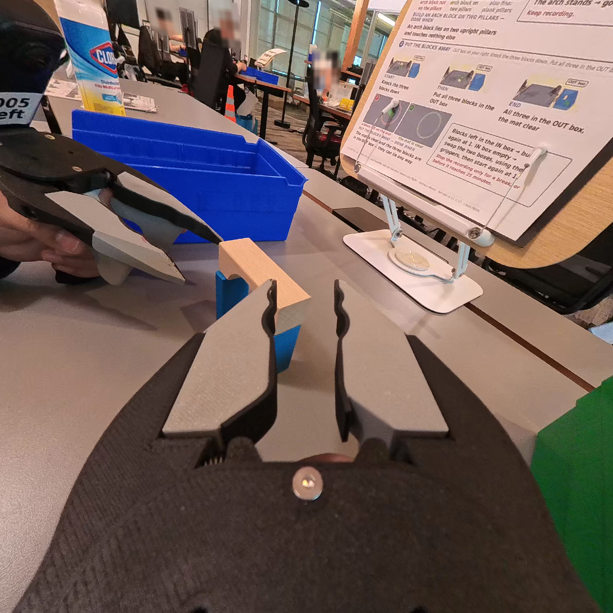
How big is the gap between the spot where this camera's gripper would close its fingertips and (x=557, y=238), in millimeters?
259

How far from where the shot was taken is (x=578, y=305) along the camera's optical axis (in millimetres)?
1249

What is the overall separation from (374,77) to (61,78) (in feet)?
4.244

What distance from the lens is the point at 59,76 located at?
3.239 feet

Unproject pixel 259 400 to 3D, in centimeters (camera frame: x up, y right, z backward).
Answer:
(-2.5, -1.3, -7.0)

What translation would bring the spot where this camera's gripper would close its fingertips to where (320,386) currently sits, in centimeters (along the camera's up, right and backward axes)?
(-8.9, 1.3, -8.8)

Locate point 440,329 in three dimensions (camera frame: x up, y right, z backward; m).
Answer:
(-0.031, 0.179, -0.344)

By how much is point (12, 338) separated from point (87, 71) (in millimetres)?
678

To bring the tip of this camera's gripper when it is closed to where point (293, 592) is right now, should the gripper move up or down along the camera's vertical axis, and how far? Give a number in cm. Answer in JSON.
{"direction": "down", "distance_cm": 5.6}

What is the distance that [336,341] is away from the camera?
288 mm

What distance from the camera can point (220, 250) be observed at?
0.220 meters

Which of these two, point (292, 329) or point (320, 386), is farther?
point (320, 386)

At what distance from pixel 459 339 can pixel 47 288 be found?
0.471m

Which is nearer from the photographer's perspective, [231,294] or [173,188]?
[231,294]

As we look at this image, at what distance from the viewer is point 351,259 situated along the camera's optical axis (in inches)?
17.11

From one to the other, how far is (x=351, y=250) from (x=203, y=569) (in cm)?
44.9

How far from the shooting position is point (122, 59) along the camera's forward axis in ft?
4.573

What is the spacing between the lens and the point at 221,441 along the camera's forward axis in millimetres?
63

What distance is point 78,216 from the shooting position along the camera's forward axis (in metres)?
0.177

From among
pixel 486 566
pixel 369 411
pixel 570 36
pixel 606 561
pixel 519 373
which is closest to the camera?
pixel 486 566

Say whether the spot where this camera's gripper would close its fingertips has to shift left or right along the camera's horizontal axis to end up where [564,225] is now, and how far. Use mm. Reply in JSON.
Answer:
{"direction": "right", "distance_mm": 240}

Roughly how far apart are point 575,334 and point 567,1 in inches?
16.37

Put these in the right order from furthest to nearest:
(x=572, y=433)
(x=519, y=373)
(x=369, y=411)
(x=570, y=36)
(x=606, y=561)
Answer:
(x=519, y=373) → (x=570, y=36) → (x=572, y=433) → (x=606, y=561) → (x=369, y=411)

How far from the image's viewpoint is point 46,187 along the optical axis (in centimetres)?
17.9

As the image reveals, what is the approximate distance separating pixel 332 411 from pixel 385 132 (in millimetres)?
368

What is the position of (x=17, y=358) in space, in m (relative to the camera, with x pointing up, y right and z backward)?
(-0.040, -0.225, -0.200)

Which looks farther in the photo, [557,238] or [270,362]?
[557,238]
